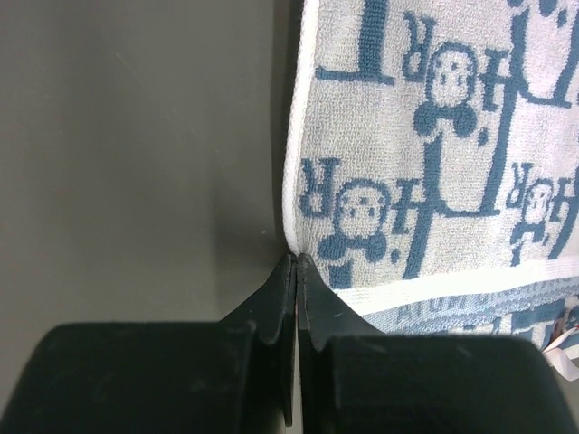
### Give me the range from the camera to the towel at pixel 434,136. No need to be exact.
The towel at pixel 434,136 sits about 15cm away.

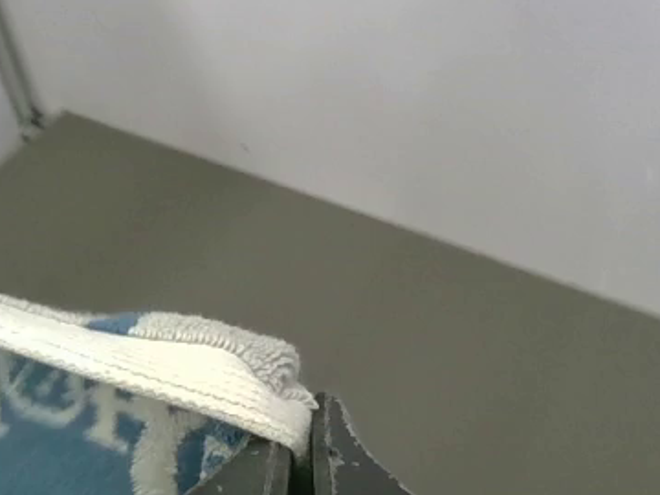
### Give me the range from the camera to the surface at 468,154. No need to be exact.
The surface at 468,154 sits about 73cm away.

